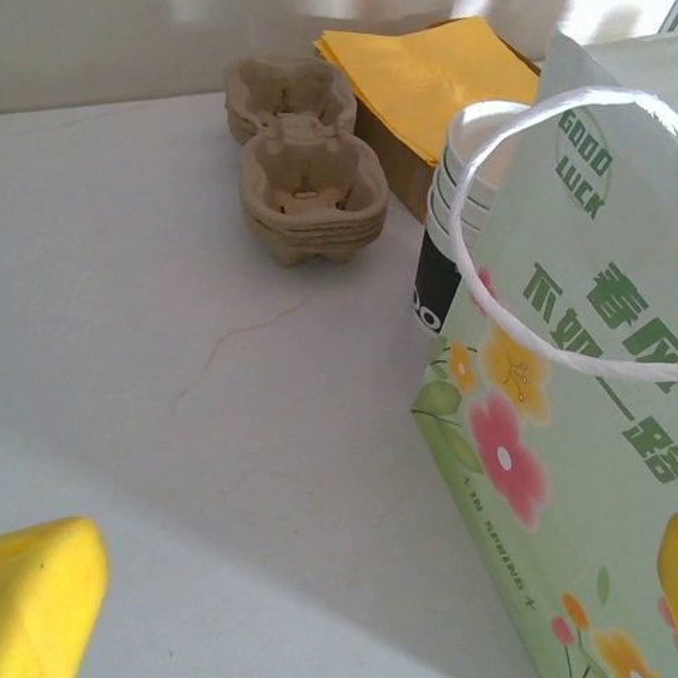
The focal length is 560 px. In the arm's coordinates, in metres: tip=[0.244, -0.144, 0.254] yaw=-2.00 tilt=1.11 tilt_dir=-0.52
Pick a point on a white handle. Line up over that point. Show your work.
White handle: at (627, 370)
Where the gripper would land: below the image
Offset right in the image ~ 0.073 m
Offset up in the image ~ 0.055 m
Image right, in the arm's axes = (cos(yaw), sin(yaw)) = (cos(-2.00), sin(-2.00)) = (-0.416, -0.909)
Image up, in the arm's axes = (-sin(yaw), cos(yaw)) = (0.909, -0.416)
Move = offset right * image right + offset up * image up = 0.073 * (-0.416, -0.909) + 0.055 * (0.909, -0.416) = (0.020, -0.089) m
New position = tip + move = (0.244, -0.144) + (0.020, -0.089) = (0.264, -0.233) m
Length of the move = sqrt(0.020**2 + (-0.089)**2) = 0.091 m
Lined up before moving (within 0.02 m)? 0.091 >= 0.02, so no
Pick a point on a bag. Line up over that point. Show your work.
Bag: at (577, 413)
Where the gripper would land: below the image
Offset right in the image ~ 0.091 m
Offset up in the image ~ 0.077 m
Image right, in the arm's axes = (cos(yaw), sin(yaw)) = (cos(-2.00), sin(-2.00)) = (-0.416, -0.909)
Image up, in the arm's axes = (-sin(yaw), cos(yaw)) = (0.909, -0.416)
Move = offset right * image right + offset up * image up = 0.091 * (-0.416, -0.909) + 0.077 * (0.909, -0.416) = (0.032, -0.115) m
New position = tip + move = (0.244, -0.144) + (0.032, -0.115) = (0.276, -0.259) m
Length of the move = sqrt(0.032**2 + (-0.115)**2) = 0.119 m
Lined up before moving (within 0.02 m)? 0.119 >= 0.02, so no
